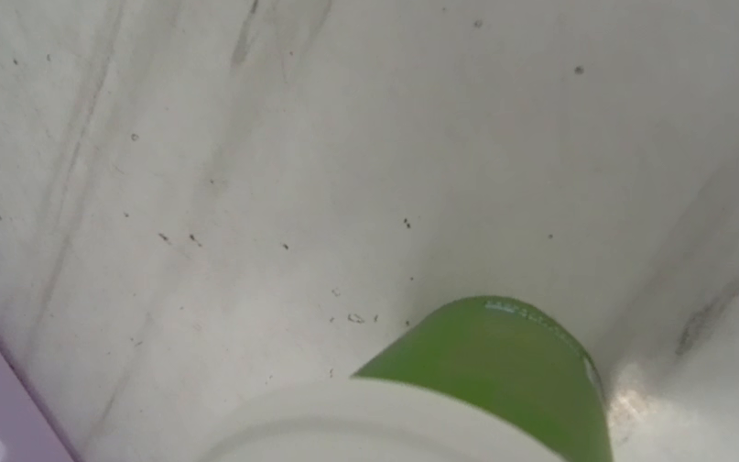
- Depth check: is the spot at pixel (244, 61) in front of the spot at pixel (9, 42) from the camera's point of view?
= yes
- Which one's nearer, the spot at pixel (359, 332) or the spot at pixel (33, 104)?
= spot at pixel (359, 332)
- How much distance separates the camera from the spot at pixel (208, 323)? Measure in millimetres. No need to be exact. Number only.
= 171
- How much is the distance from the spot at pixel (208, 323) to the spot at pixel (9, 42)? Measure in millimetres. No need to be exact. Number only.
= 87
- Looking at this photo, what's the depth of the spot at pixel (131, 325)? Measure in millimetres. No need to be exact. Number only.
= 184
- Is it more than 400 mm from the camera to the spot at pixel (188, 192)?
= no
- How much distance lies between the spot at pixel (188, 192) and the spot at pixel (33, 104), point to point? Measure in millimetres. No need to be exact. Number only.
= 52
